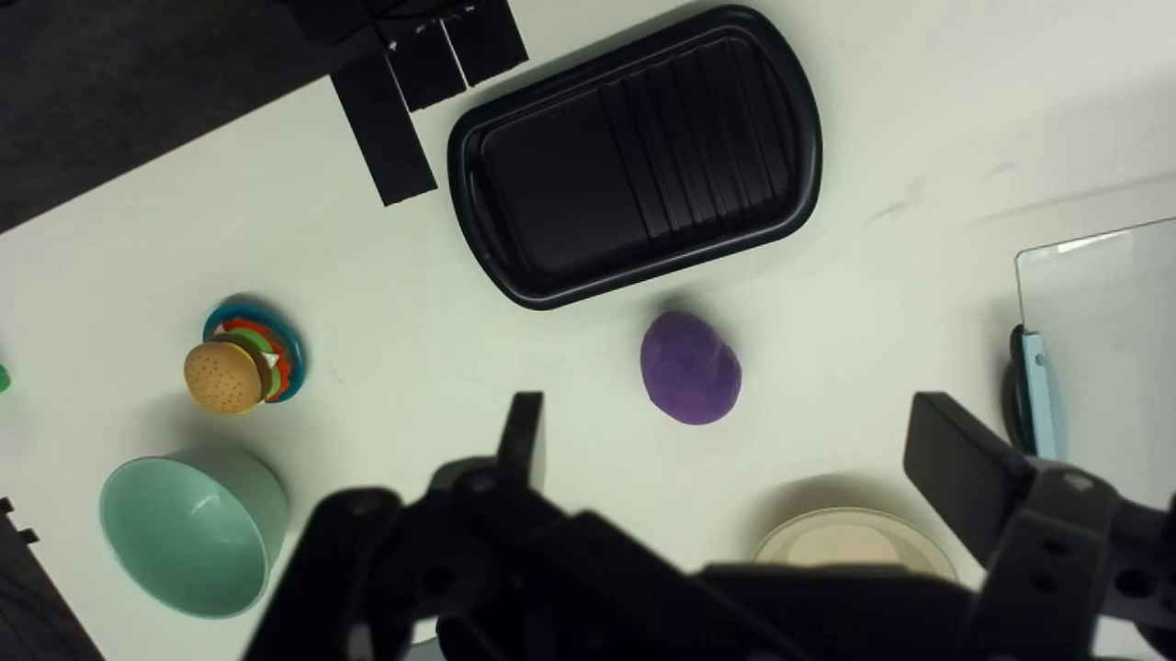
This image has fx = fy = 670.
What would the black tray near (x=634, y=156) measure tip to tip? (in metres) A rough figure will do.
It's 0.26 m long.
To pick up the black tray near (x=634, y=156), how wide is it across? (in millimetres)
It measures about 154 mm.
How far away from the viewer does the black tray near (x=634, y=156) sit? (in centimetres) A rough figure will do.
About 48 cm.
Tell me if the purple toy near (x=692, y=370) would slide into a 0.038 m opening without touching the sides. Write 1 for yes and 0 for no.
0
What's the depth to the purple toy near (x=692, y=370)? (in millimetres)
Maybe 470 mm.
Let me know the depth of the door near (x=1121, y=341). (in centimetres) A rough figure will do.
Depth: 46 cm.
